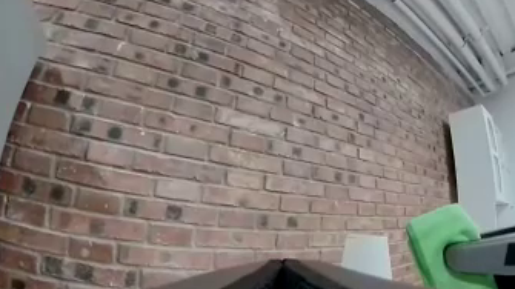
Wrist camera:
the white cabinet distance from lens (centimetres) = 132.3
